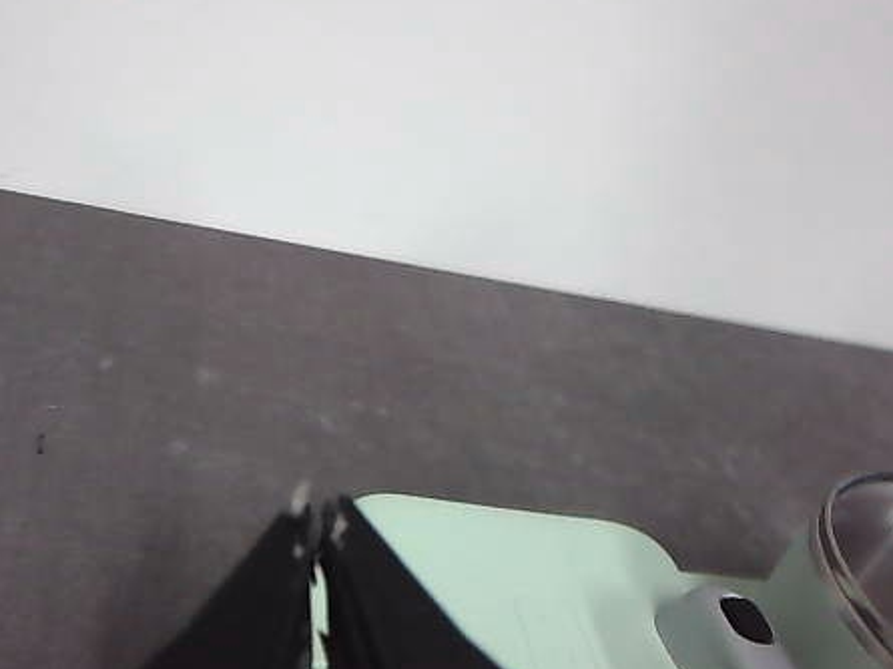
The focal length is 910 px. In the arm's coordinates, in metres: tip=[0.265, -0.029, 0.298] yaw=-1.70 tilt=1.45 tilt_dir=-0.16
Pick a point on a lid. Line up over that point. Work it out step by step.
Lid: at (881, 525)
Going straight down, the gripper lands: below the image
Gap right in the image: about 0.297 m
Gap up in the image: about 0.233 m
Image right, in the arm's axes = (cos(yaw), sin(yaw)) = (cos(-1.70), sin(-1.70)) = (-0.129, -0.992)
Image up, in the arm's axes = (-sin(yaw), cos(yaw)) = (0.992, -0.129)
Move = gap right * image right + gap up * image up = 0.297 * (-0.129, -0.992) + 0.233 * (0.992, -0.129) = (0.193, -0.325) m
Goal = tip + move = (0.265, -0.029) + (0.193, -0.325) = (0.458, -0.354) m
Length of the move = sqrt(0.193^2 + (-0.325)^2) = 0.378 m
Lined up already (within 0.02 m)? 0.378 >= 0.02, so no
